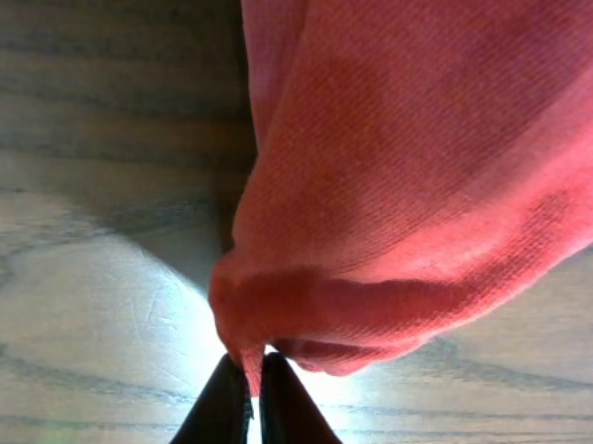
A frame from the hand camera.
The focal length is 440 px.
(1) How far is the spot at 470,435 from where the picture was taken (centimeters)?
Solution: 15cm
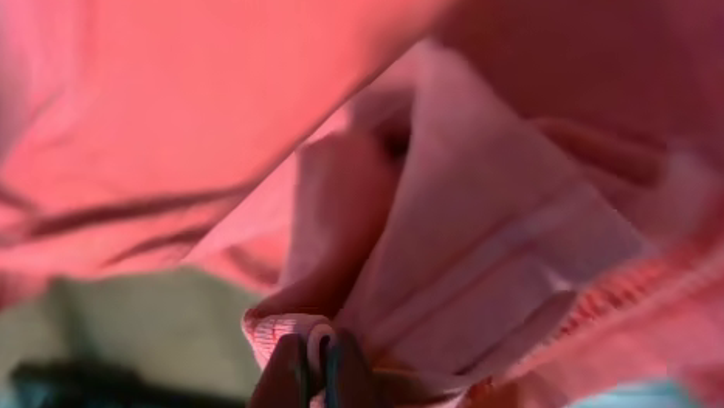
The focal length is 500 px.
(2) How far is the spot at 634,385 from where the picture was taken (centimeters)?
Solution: 20cm
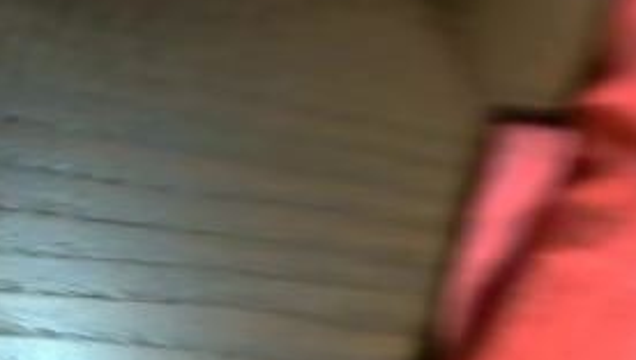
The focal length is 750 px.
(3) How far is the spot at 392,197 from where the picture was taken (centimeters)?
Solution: 15cm
